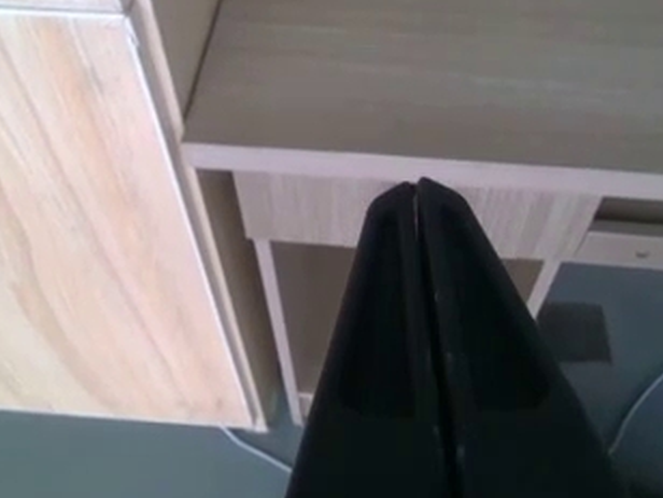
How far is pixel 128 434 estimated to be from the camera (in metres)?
1.179

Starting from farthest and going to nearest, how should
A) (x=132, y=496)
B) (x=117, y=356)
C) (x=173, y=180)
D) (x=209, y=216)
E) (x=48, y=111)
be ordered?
(x=132, y=496), (x=117, y=356), (x=209, y=216), (x=173, y=180), (x=48, y=111)

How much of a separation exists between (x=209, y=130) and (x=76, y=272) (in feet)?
0.872

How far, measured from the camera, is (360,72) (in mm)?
561

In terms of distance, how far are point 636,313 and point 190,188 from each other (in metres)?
0.961

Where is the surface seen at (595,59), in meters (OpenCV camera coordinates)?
(0.215, -0.154, 0.565)

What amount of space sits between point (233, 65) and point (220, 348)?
0.383 meters

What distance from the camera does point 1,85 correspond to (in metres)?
0.492

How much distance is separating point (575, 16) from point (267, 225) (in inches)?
12.71

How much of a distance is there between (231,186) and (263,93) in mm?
136

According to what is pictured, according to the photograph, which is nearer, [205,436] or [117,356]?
[117,356]

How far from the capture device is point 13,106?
0.510m

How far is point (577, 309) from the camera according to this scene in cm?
127.6

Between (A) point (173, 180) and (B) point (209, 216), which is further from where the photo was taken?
(B) point (209, 216)

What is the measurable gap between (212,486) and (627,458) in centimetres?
66.9

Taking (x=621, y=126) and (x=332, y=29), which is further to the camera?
(x=332, y=29)

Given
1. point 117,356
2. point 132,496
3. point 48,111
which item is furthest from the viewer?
point 132,496

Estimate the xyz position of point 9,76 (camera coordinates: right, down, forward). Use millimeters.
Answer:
(-222, -119, 485)

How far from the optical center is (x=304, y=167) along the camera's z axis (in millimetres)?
534

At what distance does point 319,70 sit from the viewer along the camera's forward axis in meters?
0.562

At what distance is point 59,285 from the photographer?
735 mm

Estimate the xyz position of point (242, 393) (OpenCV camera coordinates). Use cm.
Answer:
(-12.0, 19.4, 95.5)

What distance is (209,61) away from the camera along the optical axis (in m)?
0.570
